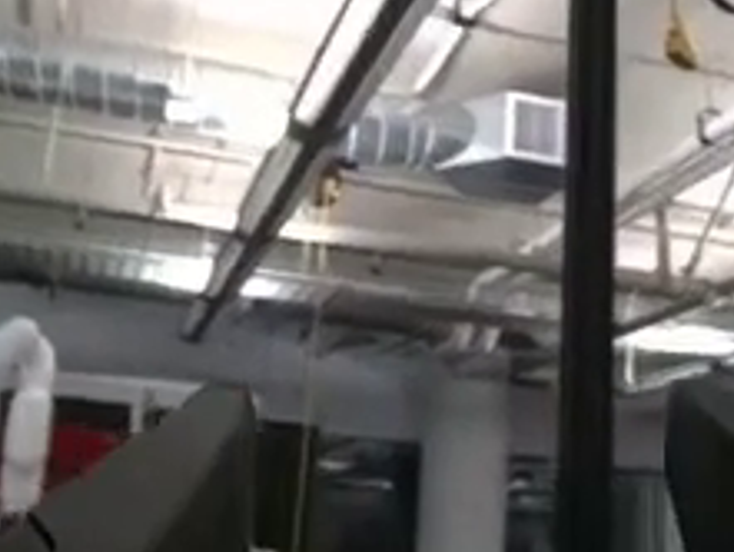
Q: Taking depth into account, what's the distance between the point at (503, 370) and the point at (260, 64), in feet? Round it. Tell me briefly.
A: About 6 ft apart.
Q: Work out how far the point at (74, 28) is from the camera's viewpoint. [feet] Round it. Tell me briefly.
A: 12 ft.
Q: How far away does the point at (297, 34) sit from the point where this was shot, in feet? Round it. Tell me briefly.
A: 12 ft or so.
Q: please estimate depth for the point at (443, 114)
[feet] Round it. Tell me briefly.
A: 12 ft from the camera.
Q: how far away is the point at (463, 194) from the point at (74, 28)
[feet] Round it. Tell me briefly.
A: Roughly 5 ft in a straight line.
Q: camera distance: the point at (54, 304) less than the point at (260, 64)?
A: no
